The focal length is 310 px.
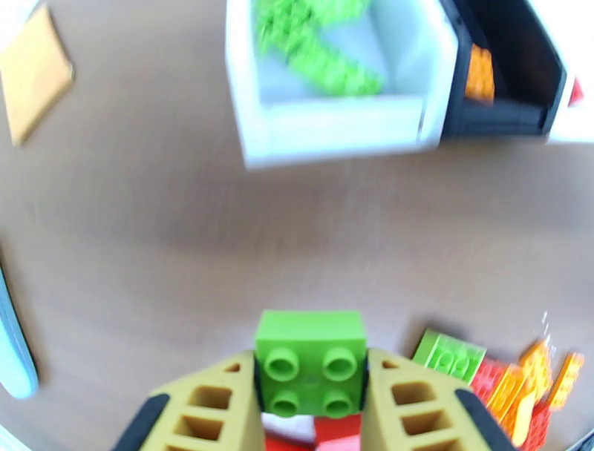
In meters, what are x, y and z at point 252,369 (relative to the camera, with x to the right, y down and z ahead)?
(-0.014, 0.041, 0.075)

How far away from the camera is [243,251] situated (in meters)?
0.192

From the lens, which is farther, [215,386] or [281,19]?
[281,19]

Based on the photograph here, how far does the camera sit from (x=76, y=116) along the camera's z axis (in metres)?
0.191

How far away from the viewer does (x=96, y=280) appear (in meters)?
0.181

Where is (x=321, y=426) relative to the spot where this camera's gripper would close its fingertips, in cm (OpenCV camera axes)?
(1.0, 9.2, 8.1)

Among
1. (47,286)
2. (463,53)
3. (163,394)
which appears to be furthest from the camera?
(47,286)

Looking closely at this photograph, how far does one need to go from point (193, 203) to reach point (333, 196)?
3.55 inches

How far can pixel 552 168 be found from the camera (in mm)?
218

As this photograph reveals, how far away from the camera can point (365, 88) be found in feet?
0.636

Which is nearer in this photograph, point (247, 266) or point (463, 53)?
point (463, 53)

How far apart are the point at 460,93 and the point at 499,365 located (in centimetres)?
19.6

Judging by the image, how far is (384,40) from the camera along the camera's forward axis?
203mm

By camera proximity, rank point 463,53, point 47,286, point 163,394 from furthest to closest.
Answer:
1. point 47,286
2. point 463,53
3. point 163,394

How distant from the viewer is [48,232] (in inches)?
7.10

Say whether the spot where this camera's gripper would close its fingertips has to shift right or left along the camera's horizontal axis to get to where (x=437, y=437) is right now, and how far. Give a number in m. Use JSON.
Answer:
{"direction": "right", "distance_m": 0.024}

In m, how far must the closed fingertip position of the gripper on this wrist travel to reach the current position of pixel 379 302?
0.115

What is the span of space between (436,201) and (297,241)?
101 millimetres

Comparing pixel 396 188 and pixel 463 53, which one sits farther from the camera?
pixel 396 188

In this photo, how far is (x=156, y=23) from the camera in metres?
0.204

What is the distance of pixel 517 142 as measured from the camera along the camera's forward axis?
21.6 centimetres

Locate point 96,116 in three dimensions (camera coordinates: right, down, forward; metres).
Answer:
(-0.162, -0.078, 0.192)

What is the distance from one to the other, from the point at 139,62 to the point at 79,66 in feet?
0.237

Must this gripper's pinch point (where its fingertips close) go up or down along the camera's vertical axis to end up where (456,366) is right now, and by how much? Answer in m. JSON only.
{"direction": "down", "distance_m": 0.054}

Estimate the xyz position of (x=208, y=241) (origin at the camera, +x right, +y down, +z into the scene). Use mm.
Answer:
(-60, 16, 190)

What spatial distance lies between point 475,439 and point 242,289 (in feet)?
0.544

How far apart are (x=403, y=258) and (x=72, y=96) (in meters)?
0.296
